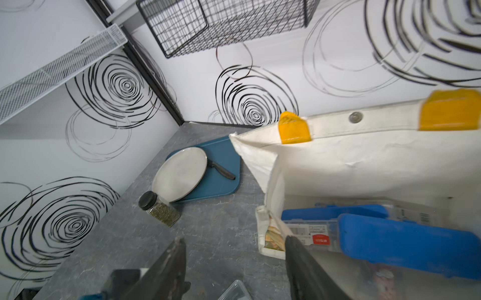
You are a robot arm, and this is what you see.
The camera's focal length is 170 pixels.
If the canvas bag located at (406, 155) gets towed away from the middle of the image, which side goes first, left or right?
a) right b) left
a
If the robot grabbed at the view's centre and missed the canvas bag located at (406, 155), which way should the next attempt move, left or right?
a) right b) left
a
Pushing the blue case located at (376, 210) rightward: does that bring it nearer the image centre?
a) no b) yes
a
